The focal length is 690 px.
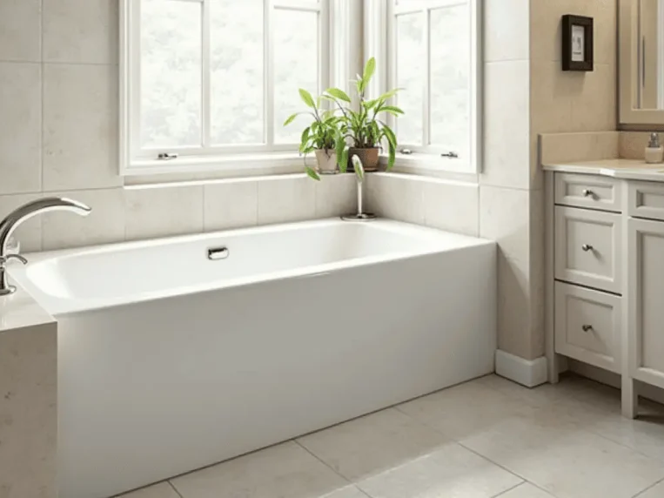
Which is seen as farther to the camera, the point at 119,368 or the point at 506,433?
the point at 506,433

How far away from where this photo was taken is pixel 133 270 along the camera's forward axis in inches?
113

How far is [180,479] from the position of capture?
2202mm

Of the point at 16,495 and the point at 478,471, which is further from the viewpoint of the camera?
the point at 478,471

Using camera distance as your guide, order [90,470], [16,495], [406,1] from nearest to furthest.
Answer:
[16,495] < [90,470] < [406,1]

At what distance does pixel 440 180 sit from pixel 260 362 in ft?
4.85

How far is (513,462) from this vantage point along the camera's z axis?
2348mm

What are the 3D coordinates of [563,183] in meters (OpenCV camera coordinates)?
(0.96, -0.27, 2.94)

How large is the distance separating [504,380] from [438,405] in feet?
1.44

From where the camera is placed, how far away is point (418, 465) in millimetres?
2325

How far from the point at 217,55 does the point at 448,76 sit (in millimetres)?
1146

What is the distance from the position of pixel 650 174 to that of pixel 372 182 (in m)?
1.52

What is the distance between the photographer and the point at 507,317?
10.3 ft

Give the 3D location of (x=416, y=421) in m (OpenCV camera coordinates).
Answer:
(0.32, 0.66, 2.66)

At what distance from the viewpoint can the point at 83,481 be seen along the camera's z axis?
2.02m

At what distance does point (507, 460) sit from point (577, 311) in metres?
0.84

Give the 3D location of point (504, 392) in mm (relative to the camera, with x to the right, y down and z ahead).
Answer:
(727, 606, 2975)

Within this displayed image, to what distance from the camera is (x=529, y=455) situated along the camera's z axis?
7.87 feet

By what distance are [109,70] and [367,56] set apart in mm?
1498

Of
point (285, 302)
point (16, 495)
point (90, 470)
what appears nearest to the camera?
point (16, 495)

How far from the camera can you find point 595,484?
7.26 feet

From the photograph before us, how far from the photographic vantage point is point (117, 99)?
2879 mm
